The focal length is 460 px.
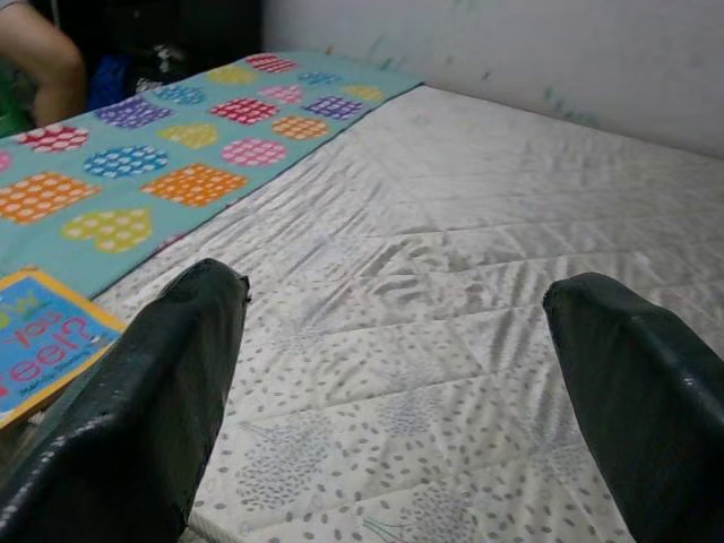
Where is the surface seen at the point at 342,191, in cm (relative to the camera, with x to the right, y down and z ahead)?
(-3.5, -13.3, 81.8)

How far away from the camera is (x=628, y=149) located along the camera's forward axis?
1165 mm

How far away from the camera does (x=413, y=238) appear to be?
72.1 cm

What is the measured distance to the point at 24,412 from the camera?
1.352 feet

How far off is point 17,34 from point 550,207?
1218mm

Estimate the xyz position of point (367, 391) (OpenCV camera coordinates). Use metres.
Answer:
(0.005, 0.131, 0.477)

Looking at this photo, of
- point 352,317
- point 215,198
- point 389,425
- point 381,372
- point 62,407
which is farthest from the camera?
point 215,198

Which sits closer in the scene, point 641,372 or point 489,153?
point 641,372

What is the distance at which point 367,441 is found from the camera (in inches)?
17.03

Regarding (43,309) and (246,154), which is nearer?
(43,309)

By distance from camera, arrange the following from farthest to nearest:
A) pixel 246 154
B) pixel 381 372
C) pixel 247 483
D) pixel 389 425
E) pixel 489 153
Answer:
pixel 489 153 → pixel 246 154 → pixel 381 372 → pixel 389 425 → pixel 247 483

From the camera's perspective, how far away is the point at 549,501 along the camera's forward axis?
406 millimetres

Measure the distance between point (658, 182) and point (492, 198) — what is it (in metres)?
0.445

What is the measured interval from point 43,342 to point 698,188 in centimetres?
123.3

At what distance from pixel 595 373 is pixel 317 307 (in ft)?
1.635

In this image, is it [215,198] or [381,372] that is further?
[215,198]

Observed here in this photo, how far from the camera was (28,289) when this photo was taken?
1.737 ft

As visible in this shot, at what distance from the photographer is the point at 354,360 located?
0.510 metres

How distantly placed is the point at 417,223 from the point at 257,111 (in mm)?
551

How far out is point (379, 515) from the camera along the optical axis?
0.381m

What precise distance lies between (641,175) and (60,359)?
1136mm

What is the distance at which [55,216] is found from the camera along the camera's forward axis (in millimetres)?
669

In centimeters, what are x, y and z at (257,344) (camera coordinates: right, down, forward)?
(-11.7, 8.8, 51.3)
